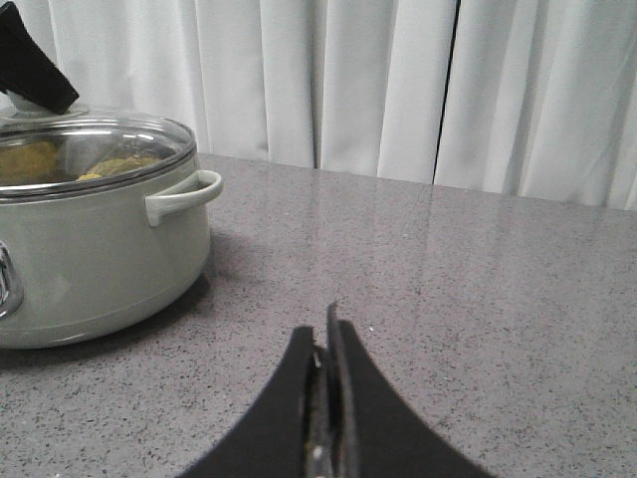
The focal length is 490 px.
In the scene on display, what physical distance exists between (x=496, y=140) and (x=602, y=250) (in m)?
0.220

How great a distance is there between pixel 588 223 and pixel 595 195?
7.6 centimetres

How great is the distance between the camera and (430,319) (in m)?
0.444

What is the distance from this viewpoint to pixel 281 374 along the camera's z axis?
89 mm

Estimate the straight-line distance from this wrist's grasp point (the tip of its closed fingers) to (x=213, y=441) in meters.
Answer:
0.237

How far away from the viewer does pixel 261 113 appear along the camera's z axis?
832 millimetres

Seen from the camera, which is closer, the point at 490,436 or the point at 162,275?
the point at 490,436

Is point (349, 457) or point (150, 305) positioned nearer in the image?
point (349, 457)

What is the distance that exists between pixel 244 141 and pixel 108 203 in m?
0.531

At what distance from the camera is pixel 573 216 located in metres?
0.671

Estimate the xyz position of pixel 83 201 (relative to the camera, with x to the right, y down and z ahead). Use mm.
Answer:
(-161, -18, 342)

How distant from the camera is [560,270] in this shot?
533 millimetres

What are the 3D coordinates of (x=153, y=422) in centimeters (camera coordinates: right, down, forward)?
(-10.8, 13.0, 33.0)

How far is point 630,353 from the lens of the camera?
409 millimetres

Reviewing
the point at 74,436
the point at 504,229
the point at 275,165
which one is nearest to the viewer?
the point at 74,436

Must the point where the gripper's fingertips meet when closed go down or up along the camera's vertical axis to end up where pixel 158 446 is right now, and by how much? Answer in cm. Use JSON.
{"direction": "down", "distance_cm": 10.7}

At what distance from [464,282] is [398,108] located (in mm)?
339

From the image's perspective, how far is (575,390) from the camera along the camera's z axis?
367 millimetres

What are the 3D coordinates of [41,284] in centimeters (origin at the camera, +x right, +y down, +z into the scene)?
(-19.3, 4.0, 34.8)

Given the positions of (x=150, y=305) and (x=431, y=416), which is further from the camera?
(x=150, y=305)

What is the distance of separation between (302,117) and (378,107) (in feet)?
0.417

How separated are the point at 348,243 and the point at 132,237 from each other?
272 mm

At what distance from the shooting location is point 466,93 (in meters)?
0.700

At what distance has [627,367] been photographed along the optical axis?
39.2 centimetres

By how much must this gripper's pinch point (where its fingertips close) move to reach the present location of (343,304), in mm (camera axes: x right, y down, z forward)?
(24, 40, 345)

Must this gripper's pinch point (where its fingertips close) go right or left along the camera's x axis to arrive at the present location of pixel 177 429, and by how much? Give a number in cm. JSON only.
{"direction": "left", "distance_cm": 9.4}

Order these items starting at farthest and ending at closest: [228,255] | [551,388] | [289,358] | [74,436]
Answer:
[228,255] > [551,388] > [74,436] > [289,358]
